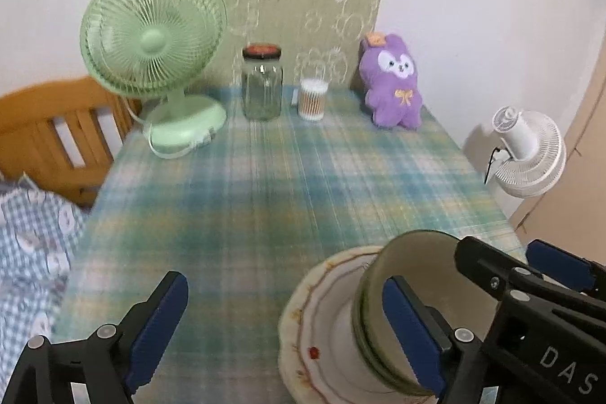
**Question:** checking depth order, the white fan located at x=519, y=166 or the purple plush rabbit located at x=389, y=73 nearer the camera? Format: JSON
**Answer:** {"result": "purple plush rabbit"}

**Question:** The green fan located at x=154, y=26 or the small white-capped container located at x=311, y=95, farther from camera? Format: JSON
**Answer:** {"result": "small white-capped container"}

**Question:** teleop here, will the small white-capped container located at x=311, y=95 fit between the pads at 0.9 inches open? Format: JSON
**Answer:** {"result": false}

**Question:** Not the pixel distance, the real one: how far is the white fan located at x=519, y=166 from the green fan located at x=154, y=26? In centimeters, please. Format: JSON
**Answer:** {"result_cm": 92.5}

